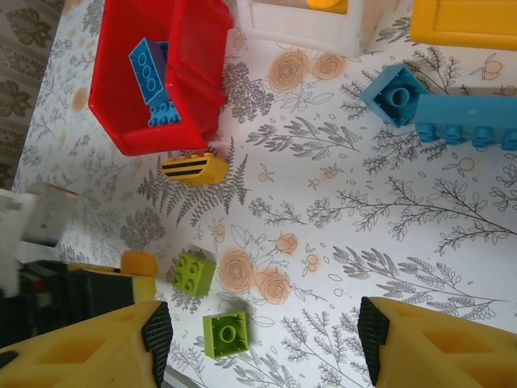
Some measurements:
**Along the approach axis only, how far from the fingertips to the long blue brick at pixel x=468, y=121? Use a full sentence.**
The gripper's remaining advance to be level with the long blue brick at pixel x=468, y=121 is 12.0 centimetres.

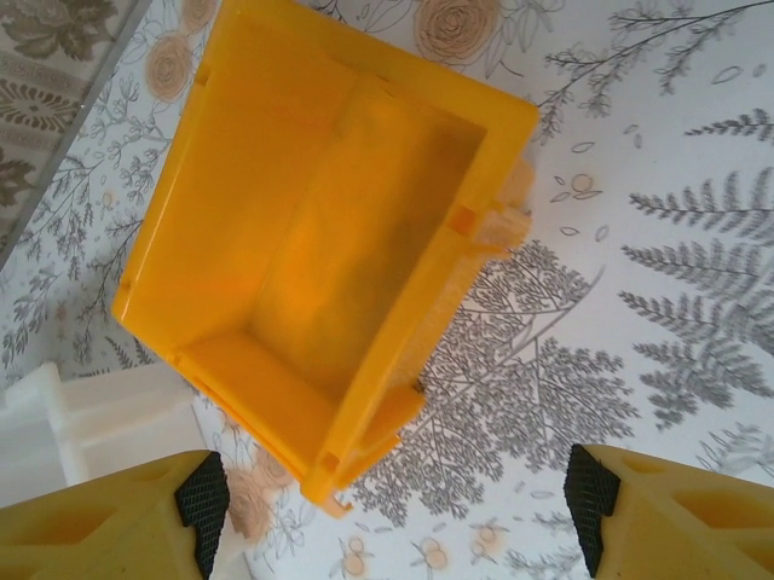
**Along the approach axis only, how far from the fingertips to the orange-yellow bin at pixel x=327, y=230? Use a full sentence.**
The gripper's remaining advance to be level with the orange-yellow bin at pixel x=327, y=230 is 16.0 centimetres.

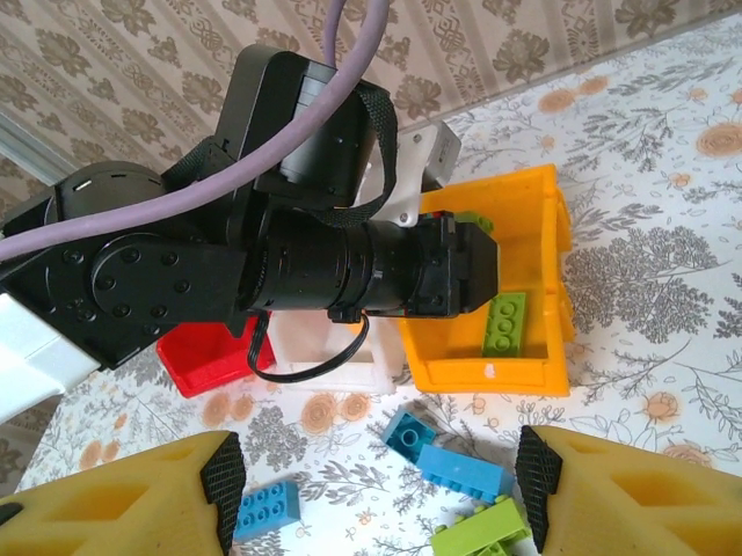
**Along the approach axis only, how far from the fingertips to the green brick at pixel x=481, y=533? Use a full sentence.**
The gripper's remaining advance to be level with the green brick at pixel x=481, y=533 is 12.4 centimetres.

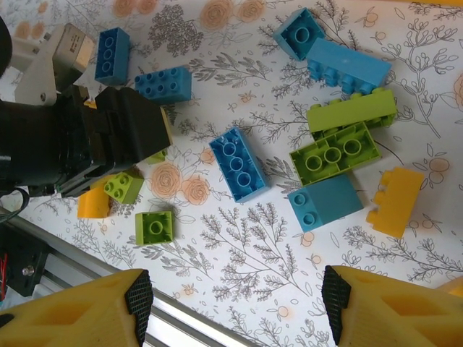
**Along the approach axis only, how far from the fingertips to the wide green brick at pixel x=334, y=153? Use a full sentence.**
The gripper's remaining advance to be level with the wide green brick at pixel x=334, y=153 is 14.6 centimetres.

